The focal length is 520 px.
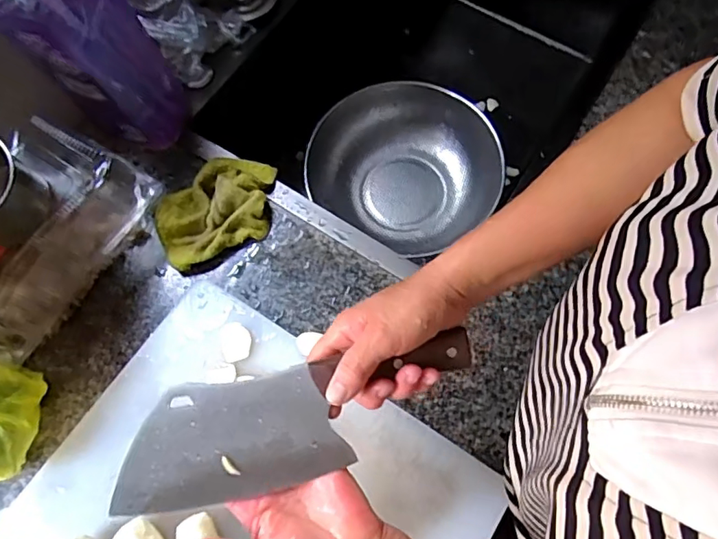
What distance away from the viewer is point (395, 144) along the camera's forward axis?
0.822 m

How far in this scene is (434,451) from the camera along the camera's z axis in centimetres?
47.9

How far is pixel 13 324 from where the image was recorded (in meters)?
0.513

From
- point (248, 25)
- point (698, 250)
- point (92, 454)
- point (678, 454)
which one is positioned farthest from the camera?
point (248, 25)

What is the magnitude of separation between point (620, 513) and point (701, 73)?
246 mm

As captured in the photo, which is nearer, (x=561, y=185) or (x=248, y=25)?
(x=561, y=185)

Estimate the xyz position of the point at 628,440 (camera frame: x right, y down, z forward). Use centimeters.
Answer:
(11.9, 7.5, 22.5)

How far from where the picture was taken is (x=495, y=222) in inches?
14.12

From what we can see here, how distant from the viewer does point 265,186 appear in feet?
1.884

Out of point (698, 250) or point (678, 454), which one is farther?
point (698, 250)

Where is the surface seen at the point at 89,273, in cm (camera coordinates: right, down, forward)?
(-27.2, 0.4, 54.3)

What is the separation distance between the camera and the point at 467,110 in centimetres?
77.5

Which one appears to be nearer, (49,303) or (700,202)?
(700,202)

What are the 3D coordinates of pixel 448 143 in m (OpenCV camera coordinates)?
(0.140, -0.196, 0.804)

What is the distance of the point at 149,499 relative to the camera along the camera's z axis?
35.6 centimetres

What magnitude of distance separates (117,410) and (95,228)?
0.623 ft

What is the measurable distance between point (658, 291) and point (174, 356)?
1.408 feet

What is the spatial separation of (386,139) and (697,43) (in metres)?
0.435

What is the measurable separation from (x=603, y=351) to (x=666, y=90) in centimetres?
18.2

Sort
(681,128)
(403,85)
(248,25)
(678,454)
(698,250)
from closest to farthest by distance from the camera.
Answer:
1. (678,454)
2. (698,250)
3. (681,128)
4. (248,25)
5. (403,85)

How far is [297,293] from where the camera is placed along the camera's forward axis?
54.4cm

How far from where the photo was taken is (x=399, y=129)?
0.807m

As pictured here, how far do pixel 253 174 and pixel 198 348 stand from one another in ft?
0.648
